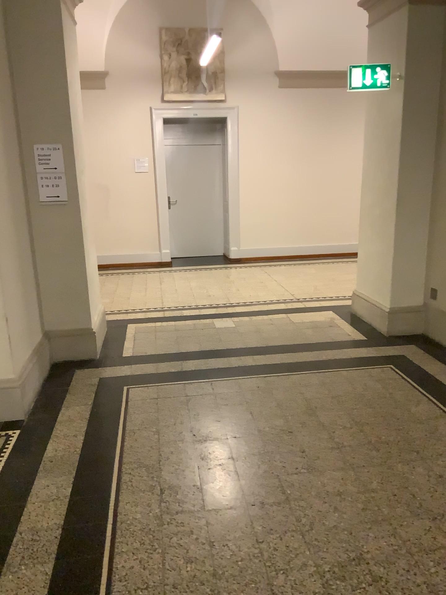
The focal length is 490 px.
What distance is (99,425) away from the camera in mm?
3074

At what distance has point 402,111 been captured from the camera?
421 cm

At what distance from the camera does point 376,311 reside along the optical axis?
4777 millimetres

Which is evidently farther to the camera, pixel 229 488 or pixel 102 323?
pixel 102 323

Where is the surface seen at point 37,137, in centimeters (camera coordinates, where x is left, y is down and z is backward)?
(137, -114, -366)

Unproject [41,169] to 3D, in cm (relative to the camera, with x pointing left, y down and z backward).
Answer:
(136, -91, -372)

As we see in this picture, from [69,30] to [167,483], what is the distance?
132 inches

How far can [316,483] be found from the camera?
2.46 m

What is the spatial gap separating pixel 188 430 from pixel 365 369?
1.56 metres

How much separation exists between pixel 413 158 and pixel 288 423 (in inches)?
103

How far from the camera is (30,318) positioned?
3.59 meters

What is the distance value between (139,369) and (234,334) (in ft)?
3.56

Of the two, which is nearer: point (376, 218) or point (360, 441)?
point (360, 441)

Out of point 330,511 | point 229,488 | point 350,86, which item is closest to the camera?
point 330,511

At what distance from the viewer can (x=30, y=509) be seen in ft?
7.61

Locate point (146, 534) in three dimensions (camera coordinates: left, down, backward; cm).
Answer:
(33, 106, -215)

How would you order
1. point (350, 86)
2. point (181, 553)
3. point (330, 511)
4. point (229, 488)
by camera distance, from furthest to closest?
point (350, 86)
point (229, 488)
point (330, 511)
point (181, 553)

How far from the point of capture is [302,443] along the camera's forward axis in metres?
2.82

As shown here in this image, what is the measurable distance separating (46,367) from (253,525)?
2292mm

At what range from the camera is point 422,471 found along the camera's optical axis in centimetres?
253

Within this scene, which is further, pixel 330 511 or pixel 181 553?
pixel 330 511

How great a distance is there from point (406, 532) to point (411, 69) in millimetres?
3598

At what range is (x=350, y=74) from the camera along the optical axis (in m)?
4.25
